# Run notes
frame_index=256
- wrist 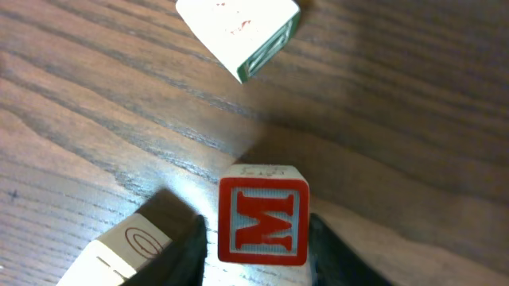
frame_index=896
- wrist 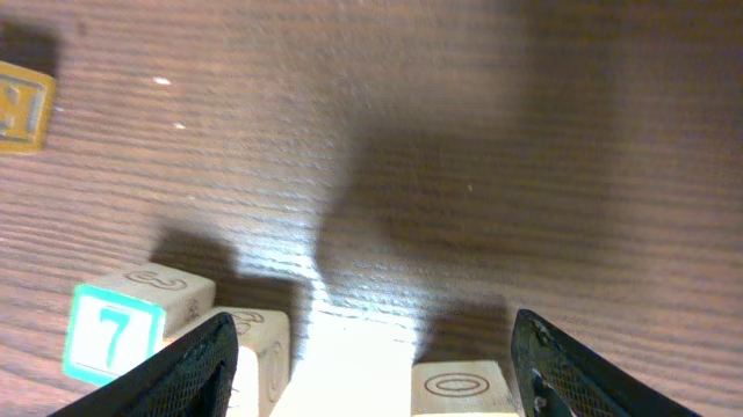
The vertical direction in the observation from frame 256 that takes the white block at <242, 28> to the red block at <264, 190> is down.
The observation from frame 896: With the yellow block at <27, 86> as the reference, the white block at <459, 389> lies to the right in the picture.
